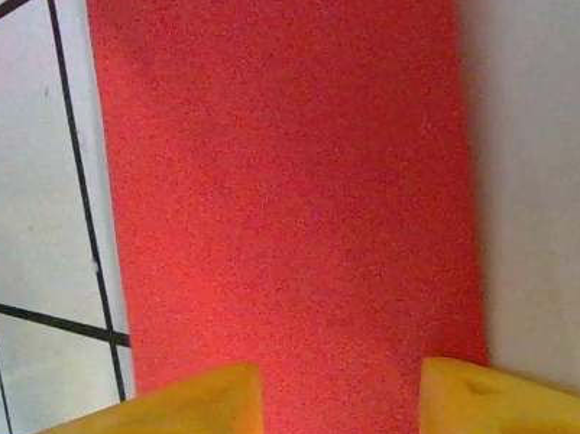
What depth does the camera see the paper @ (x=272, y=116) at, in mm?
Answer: 102 millimetres
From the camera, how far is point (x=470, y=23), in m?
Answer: 0.08 metres
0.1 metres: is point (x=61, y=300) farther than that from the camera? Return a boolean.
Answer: True
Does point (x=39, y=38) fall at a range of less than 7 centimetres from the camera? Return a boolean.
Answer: False
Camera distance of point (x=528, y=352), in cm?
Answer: 8 centimetres
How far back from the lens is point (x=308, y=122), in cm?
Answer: 10 centimetres
